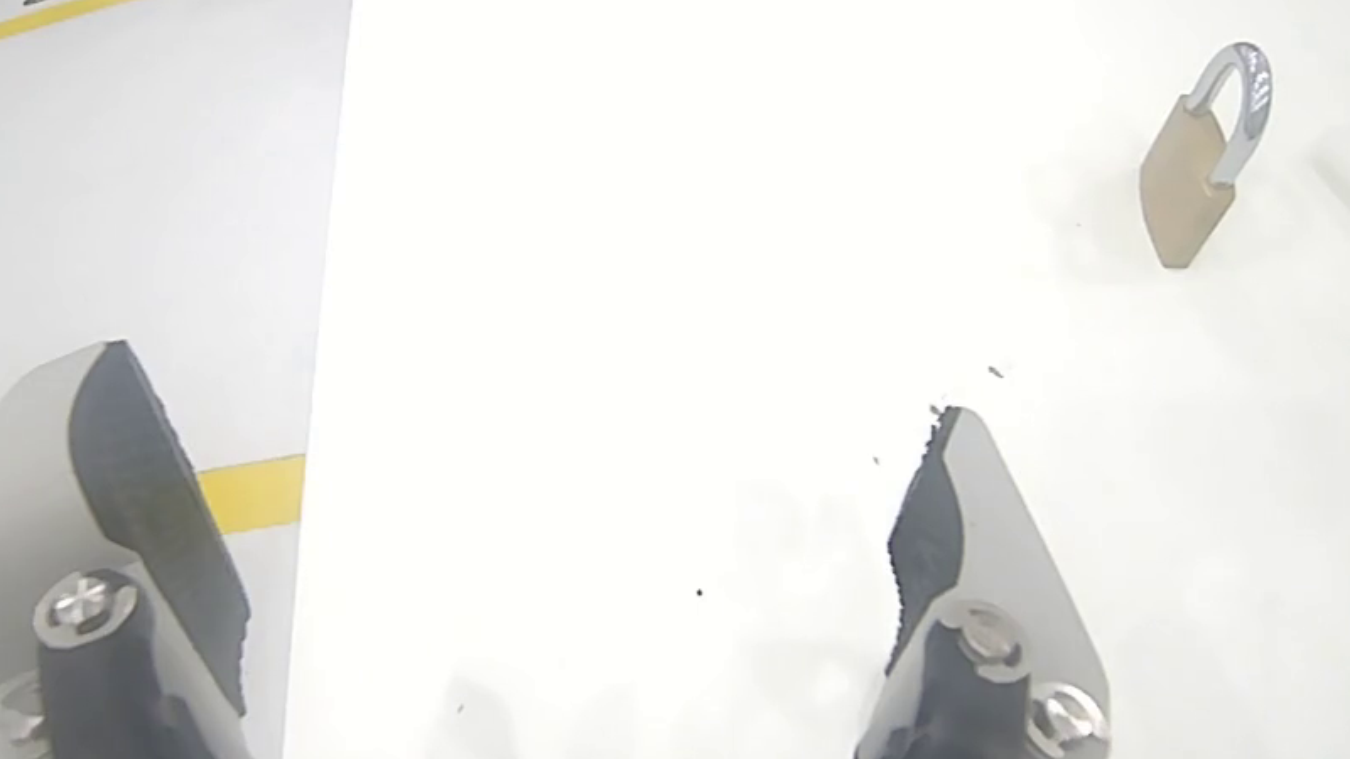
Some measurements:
How long is the small brass padlock located at 1192,166 please? In centimeters, please. Just the number. 6
